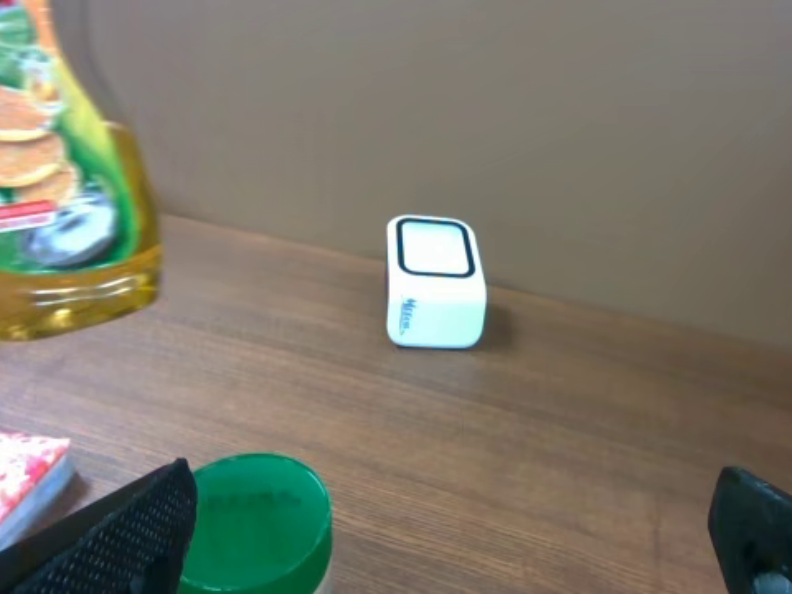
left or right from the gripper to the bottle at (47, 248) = left
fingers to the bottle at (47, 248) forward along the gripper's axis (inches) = 3
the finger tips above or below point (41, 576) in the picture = above
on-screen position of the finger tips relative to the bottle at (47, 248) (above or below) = below
